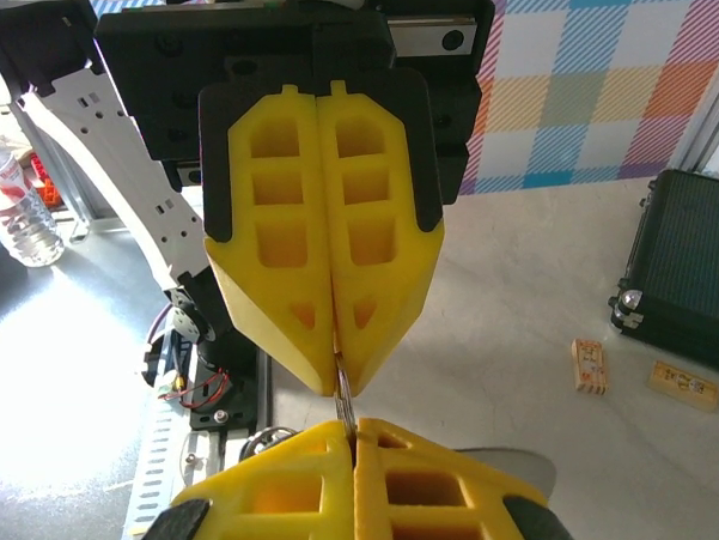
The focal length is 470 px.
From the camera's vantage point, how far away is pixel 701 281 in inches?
20.81

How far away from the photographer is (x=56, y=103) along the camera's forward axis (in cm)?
36.4

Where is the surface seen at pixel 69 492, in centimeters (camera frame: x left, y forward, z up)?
(28.2, 44.5, -21.7)

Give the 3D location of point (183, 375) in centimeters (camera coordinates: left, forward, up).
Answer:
(20.2, 53.3, -12.1)

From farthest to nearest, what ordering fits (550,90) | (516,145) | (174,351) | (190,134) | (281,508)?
(516,145) > (550,90) > (174,351) > (190,134) > (281,508)

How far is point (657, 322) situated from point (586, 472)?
7.29 inches

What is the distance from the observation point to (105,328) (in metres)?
0.586

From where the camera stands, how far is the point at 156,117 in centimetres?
12.6

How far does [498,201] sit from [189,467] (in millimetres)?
571

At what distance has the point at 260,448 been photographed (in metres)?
0.472

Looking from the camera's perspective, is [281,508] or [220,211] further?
[220,211]

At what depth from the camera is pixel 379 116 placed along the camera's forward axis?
0.106 metres

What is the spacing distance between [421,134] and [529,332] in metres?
0.510

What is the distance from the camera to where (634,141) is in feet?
2.644

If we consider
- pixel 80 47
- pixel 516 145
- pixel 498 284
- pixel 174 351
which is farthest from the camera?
pixel 516 145

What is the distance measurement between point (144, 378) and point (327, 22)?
516 mm

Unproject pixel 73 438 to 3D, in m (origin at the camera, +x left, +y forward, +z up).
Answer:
(0.302, 0.484, -0.179)

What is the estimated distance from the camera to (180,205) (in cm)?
42.7

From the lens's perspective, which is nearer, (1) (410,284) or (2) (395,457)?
(2) (395,457)

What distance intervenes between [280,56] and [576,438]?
1.585 feet

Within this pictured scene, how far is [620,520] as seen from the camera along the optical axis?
420 mm

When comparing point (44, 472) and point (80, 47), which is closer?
point (80, 47)

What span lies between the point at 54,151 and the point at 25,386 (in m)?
0.327
